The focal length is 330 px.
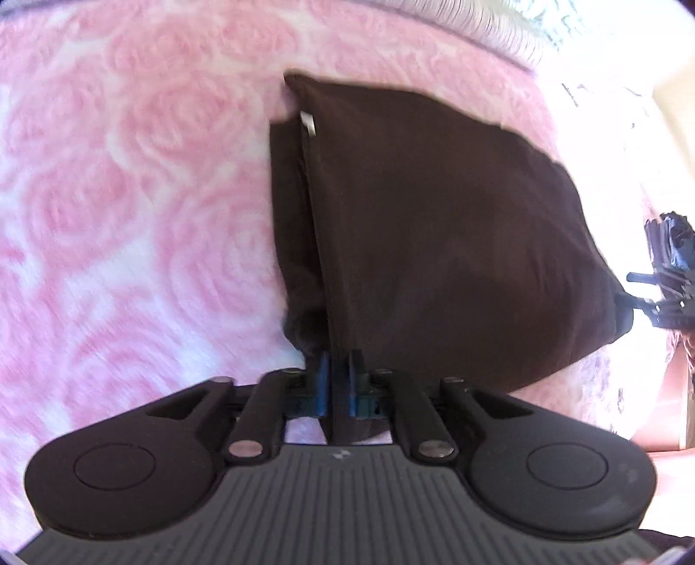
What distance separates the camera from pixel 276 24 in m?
0.29

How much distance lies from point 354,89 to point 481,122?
0.562 ft

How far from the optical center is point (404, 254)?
0.23m

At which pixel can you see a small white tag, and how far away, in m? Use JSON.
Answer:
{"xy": [308, 124], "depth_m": 0.227}

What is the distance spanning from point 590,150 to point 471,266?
0.67m

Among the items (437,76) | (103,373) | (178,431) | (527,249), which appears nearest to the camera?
(178,431)

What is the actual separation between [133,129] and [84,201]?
71 millimetres

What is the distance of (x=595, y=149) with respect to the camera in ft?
2.00

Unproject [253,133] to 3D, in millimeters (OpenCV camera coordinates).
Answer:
(-74, -117, 232)

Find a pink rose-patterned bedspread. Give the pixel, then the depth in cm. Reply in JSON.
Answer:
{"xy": [130, 195], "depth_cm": 18.1}

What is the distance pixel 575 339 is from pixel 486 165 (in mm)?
215

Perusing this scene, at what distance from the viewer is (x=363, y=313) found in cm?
20.3

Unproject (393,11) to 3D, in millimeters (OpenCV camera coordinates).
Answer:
(77, -441, 392)

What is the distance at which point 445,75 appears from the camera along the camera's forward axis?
1.250 ft

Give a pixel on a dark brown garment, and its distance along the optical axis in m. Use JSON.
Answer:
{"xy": [434, 243], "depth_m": 0.241}

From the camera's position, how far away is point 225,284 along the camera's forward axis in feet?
0.63

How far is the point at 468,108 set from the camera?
37.6cm

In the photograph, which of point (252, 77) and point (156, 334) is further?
point (252, 77)

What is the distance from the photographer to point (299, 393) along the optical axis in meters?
0.10

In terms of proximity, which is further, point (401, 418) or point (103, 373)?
point (103, 373)
